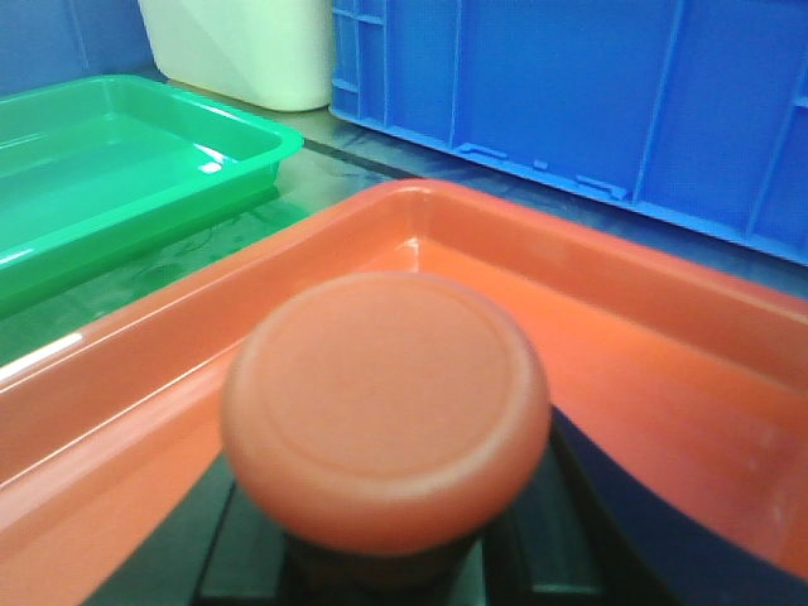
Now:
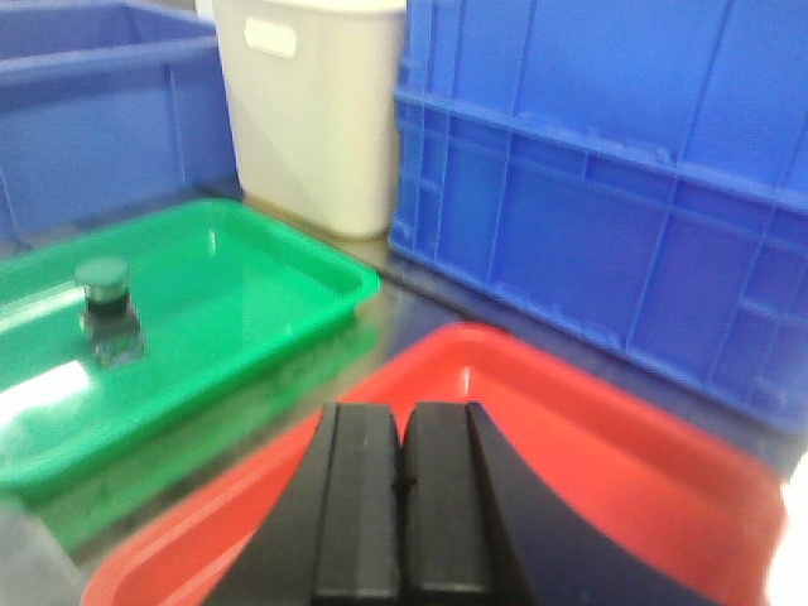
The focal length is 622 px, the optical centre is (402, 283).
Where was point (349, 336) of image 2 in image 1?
[266, 209]
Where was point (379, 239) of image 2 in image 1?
[319, 111]
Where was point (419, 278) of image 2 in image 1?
[367, 150]
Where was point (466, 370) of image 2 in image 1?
[415, 240]
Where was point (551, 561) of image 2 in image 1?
on the gripper
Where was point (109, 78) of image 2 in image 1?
out of view
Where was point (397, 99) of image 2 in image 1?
out of view
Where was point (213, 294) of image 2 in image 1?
[95, 175]
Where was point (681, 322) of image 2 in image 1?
[708, 154]
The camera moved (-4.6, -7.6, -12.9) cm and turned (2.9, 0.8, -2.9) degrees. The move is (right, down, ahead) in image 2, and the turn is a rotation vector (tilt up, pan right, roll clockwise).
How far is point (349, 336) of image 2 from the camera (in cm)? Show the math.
Match in image 1: (266, 209)
Lens distortion: small
Without the rotation = (266, 209) rotated by (-2.9, -0.8, 2.9) degrees = (261, 234)
Shift in y = 234 - 336 = -102 px
Pixels from centre = 234 - 283 = -49 px
Depth = (focal length * move down - pixels from centre * move ahead) / shift = (622 * (-7.6) - (-49) * (-12.9)) / (-102) = (-4727.2 - 632.1) / (-102) = -5359.3 / (-102) = 52.5 cm
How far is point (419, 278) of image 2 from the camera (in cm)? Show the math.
Match in image 1: (367, 150)
Lens distortion: small
Without the rotation = (367, 150) rotated by (-2.9, -0.8, 2.9) degrees = (365, 181)
Shift in y = 181 - 278 = -97 px
Pixels from centre = 181 - 283 = -102 px
Depth = (focal length * move down - pixels from centre * move ahead) / shift = (622 * (-7.6) - (-102) * (-12.9)) / (-97) = (-4727.2 - 1315.8) / (-97) = -6043 / (-97) = 62.3 cm
